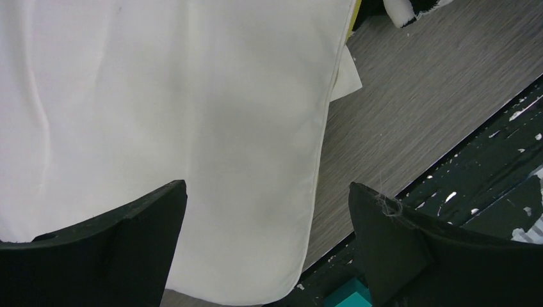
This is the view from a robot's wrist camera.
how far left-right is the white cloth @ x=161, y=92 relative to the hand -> Left 84 mm
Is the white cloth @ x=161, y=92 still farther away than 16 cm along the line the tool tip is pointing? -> No
